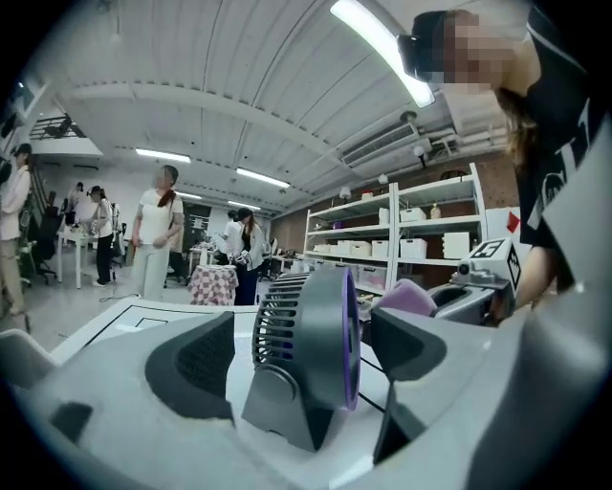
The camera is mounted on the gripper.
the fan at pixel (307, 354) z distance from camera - 0.3 ft
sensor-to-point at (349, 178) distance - 11.2 ft
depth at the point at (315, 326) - 0.3 ft
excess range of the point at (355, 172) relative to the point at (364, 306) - 3.0 ft
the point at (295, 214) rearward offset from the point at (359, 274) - 11.1 ft
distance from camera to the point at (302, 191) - 14.7 ft
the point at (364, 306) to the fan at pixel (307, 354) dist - 6.3 ft
